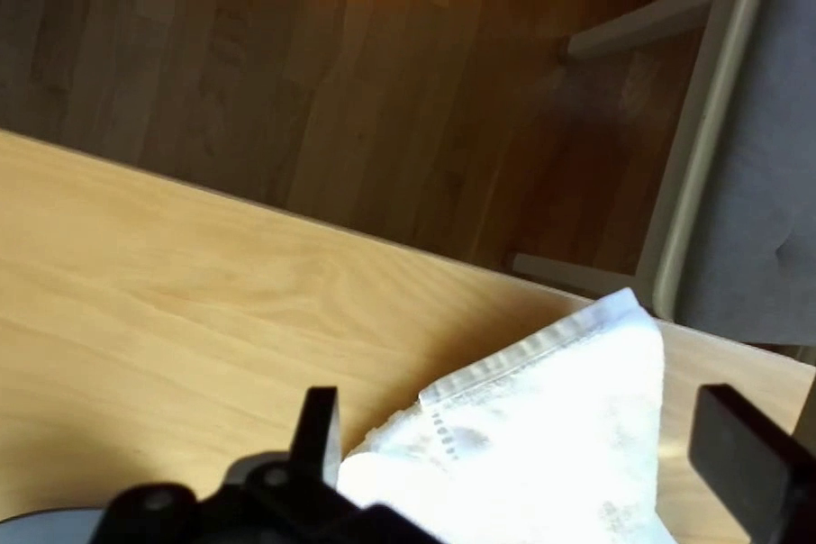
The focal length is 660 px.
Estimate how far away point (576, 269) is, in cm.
97.1
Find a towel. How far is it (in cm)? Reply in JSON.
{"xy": [512, 462], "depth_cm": 38.1}
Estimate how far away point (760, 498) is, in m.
0.132
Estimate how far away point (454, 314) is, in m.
0.394
